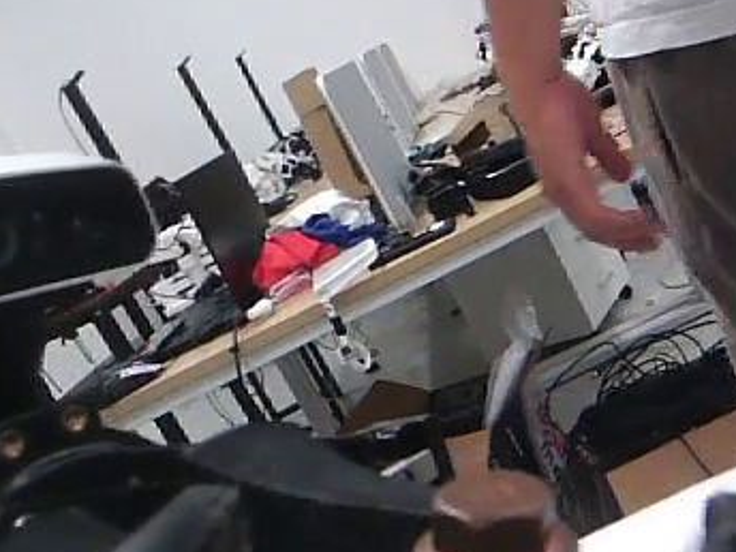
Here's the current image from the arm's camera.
Find the distance between the surface at (133,140) and the camera. In cm, please. 511 cm
What's the camera depth reading for the surface at (416,371)? In cm, please. 352 cm
Taking the surface at (627,369) as the closer one, how much farther is the surface at (262,60)? In cm, please. 216 cm
